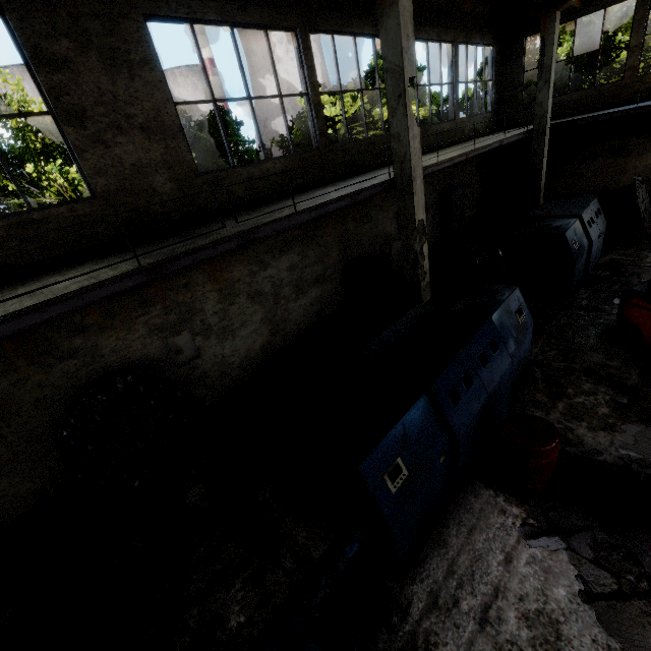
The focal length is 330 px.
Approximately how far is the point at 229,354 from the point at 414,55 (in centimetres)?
757

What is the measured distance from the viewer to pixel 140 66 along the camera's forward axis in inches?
229

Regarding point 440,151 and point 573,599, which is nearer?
point 573,599

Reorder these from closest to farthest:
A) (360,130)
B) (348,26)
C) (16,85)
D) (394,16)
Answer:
(394,16)
(348,26)
(16,85)
(360,130)

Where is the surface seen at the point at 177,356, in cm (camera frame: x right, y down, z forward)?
(-330, 69, 726)

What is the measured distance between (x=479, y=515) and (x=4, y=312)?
6323mm

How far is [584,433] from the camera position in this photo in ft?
17.5

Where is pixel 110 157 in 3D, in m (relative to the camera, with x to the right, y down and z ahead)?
(-3.80, -2.98, 5.75)

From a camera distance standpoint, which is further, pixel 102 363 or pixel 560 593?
pixel 102 363

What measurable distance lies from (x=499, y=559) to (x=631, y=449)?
2820 millimetres

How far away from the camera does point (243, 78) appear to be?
721 centimetres

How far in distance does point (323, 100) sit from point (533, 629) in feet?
63.7

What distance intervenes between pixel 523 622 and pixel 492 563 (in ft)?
1.92

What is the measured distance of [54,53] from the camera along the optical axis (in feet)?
16.5

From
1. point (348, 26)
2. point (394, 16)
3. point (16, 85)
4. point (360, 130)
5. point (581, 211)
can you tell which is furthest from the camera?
point (360, 130)

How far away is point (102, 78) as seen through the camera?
5473 millimetres

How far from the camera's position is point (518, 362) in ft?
20.9

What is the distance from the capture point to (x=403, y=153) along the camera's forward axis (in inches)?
277

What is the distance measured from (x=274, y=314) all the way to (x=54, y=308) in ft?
18.0

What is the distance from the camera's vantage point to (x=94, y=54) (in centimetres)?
534

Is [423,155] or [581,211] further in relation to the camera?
[423,155]

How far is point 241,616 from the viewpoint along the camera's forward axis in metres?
4.09

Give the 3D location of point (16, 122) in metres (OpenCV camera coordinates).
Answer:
(-11.43, -7.52, 12.05)
